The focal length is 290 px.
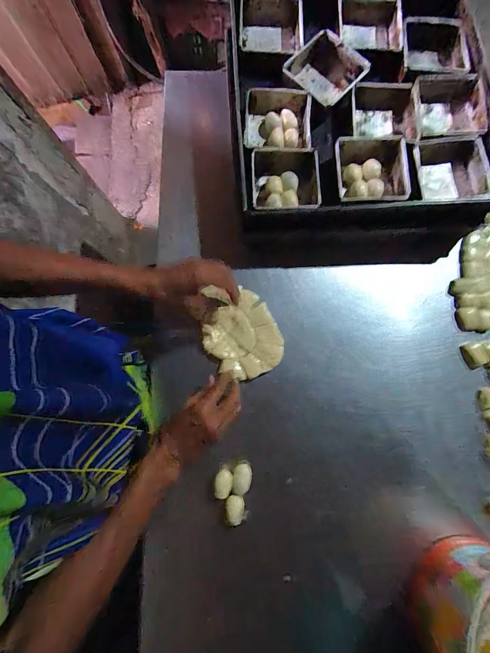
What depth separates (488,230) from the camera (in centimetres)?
54.7

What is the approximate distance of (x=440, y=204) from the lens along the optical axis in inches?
18.05

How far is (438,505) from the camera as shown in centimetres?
48.6

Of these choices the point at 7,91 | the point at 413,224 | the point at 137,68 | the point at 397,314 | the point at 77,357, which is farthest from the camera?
the point at 137,68

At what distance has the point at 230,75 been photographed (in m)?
0.576

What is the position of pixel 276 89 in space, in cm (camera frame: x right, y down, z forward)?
(5.8, -42.2, 50.1)

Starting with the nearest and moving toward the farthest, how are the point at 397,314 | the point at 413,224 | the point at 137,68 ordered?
the point at 413,224
the point at 397,314
the point at 137,68

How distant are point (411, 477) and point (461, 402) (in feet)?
0.525

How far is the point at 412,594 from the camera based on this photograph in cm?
43.6

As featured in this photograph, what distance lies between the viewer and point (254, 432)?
524 millimetres

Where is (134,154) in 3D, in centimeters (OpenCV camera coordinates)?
(-55.5, -87.9, 148.0)

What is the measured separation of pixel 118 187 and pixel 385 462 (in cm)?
159.0

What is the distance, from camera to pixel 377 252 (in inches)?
20.76

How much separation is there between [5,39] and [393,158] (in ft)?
5.576

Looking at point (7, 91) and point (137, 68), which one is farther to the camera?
point (137, 68)

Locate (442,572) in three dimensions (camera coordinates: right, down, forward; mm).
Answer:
(286, 353, 430)

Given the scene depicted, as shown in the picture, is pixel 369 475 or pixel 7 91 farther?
pixel 7 91

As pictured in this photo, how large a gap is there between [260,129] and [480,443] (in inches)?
26.82

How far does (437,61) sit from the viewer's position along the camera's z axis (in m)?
0.528

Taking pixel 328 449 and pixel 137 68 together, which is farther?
pixel 137 68

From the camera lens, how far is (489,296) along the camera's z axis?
524mm

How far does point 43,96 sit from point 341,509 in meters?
2.062

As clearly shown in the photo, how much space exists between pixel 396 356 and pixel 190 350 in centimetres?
37.1
